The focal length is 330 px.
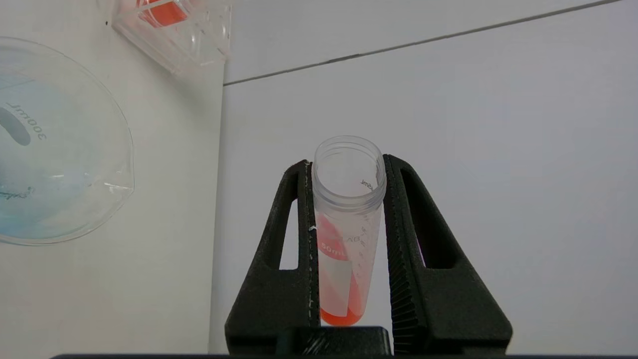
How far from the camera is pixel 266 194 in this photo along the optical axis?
0.40 meters

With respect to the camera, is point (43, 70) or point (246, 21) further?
point (246, 21)

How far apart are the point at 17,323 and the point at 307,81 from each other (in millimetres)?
358

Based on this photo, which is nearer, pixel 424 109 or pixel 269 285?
pixel 269 285

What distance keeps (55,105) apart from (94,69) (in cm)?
5.2

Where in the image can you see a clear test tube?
(346,229)

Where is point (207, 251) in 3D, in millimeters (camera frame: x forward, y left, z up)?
(382, 134, -80)

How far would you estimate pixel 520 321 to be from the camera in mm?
298

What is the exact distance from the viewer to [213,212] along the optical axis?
1.319 ft

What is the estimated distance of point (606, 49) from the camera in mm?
330

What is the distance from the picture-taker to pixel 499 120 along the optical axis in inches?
13.56

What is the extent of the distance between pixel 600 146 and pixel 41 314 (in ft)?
1.57

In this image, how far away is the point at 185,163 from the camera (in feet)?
1.19

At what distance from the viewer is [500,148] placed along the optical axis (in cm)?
33.7

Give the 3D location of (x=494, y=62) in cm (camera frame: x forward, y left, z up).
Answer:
(36.0, -19.3, 13.5)

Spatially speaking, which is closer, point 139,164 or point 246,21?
point 139,164

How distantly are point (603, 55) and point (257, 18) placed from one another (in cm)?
42.4

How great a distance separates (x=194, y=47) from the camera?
0.33m
